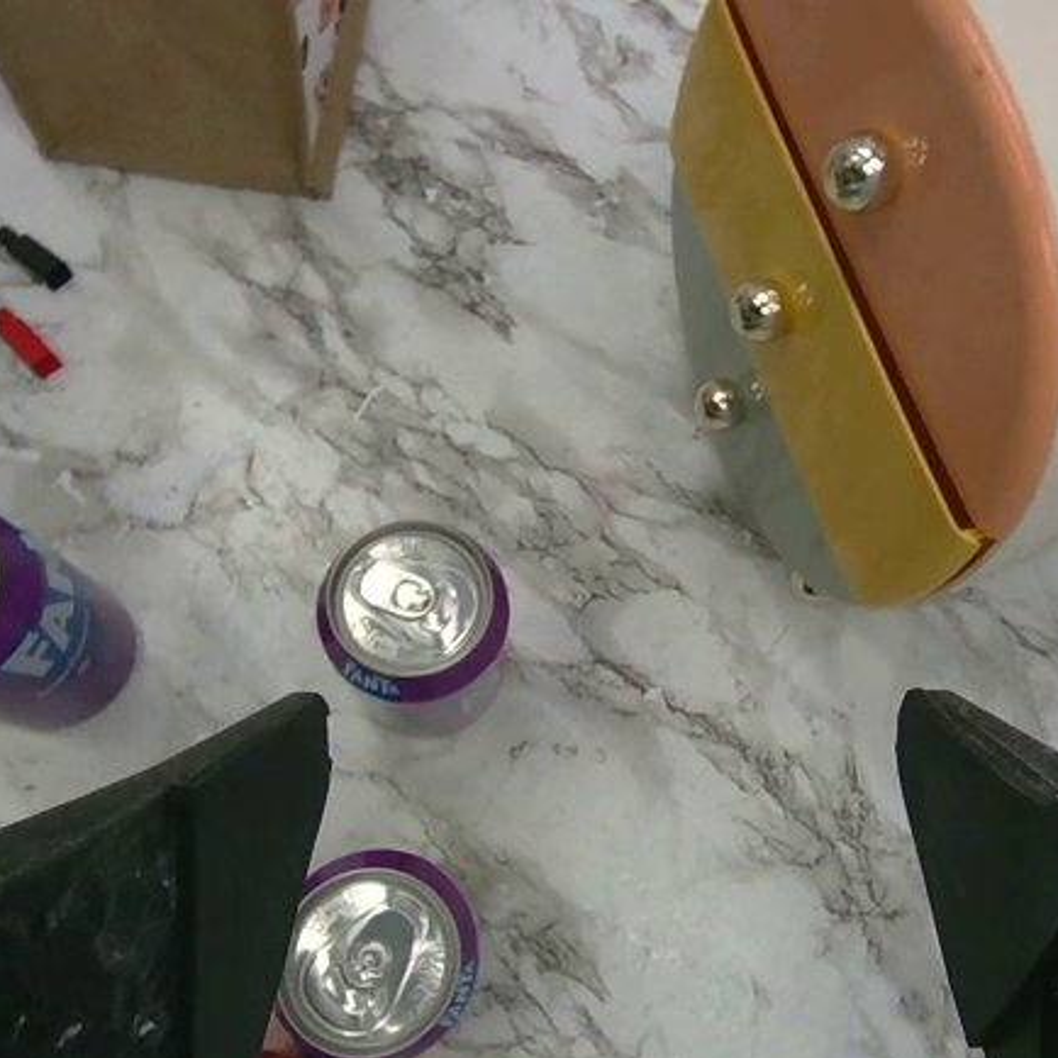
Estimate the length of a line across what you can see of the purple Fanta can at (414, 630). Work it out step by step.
Actual size ≈ 6.1 cm
Edges: (357, 688), (488, 557)
Size in the image = √((488 − 357)² + (688 − 557)²) = 185 px
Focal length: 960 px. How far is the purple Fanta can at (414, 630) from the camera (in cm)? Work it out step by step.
Depth = focal length × actual size / size in the image = 960 × 6.1 / 185 = 31.7 cm
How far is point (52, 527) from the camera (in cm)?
41.3
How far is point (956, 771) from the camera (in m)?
0.123
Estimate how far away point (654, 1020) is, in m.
0.401
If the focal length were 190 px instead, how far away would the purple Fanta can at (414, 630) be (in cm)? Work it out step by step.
Depth = focal length × actual size / size in the image = 190 × 6.1 / 185 = 6.3 cm
